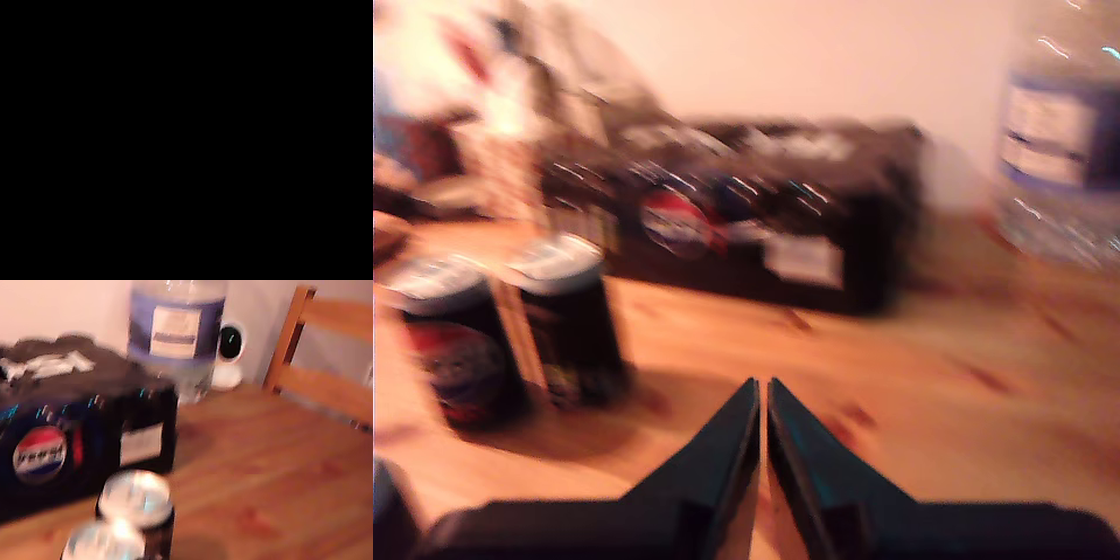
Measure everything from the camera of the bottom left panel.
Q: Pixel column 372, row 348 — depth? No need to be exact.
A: 150 centimetres.
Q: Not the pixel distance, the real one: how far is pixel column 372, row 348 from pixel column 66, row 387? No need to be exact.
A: 114 centimetres.
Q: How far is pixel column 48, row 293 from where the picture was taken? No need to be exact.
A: 77 centimetres.
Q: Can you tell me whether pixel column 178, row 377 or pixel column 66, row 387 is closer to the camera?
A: Pixel column 66, row 387.
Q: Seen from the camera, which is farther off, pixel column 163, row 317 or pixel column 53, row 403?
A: Pixel column 163, row 317.
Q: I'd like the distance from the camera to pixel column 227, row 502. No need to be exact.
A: 62 centimetres.
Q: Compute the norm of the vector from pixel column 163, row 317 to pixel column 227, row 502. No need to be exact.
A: 32 centimetres.
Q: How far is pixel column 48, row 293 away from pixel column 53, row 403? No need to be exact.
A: 30 centimetres.
